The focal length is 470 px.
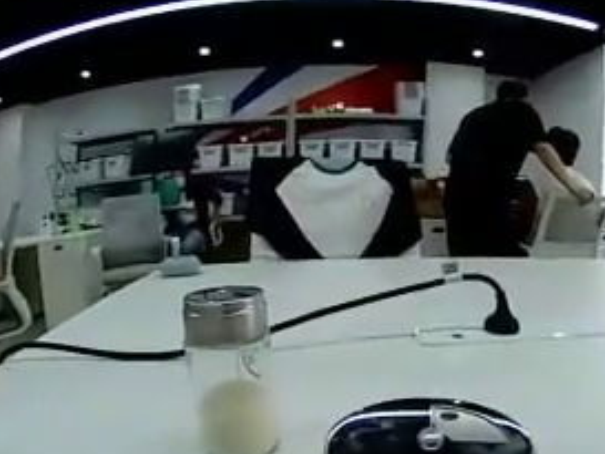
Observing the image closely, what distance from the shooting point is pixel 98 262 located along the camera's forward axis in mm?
2989

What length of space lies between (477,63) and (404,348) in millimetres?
5356

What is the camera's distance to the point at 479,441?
0.259 feet

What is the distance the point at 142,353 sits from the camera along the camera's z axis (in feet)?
1.34

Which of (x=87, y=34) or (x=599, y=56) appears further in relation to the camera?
(x=87, y=34)

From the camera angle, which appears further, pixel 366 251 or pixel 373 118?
pixel 373 118

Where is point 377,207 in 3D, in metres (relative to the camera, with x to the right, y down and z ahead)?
(0.199, -0.054, 1.238)

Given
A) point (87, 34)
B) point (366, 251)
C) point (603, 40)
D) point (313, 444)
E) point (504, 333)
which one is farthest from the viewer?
point (87, 34)

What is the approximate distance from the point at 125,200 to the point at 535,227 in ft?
8.60

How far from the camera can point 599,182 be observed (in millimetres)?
3632

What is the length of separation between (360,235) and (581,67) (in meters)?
4.11

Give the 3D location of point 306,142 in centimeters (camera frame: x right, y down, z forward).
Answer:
(1.9, -90.2, 498.0)

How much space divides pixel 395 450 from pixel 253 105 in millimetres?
5456

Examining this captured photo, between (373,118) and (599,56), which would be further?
(373,118)

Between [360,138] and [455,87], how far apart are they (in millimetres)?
1226

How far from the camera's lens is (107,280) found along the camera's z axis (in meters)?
2.94

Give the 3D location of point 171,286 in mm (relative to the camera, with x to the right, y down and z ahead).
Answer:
(-228, 92, 783)

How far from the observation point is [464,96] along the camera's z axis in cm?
490.2

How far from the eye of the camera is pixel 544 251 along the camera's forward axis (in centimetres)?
226.3

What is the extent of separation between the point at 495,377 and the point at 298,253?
33.55 inches

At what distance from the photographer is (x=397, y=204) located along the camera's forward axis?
1248mm

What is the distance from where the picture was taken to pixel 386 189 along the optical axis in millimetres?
1262

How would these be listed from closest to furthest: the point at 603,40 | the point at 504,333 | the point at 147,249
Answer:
1. the point at 504,333
2. the point at 147,249
3. the point at 603,40
